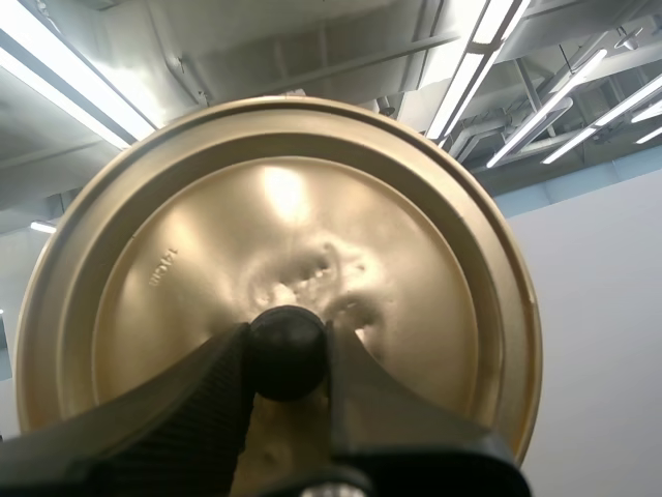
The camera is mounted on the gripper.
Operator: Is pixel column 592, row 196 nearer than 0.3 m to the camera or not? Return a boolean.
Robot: false
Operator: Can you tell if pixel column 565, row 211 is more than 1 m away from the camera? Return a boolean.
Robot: false
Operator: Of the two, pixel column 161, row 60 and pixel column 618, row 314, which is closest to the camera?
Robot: Pixel column 618, row 314, I think.
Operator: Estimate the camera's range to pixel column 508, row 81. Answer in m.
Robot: Its depth is about 3.82 m.
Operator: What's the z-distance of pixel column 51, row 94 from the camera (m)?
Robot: Around 1.70 m.
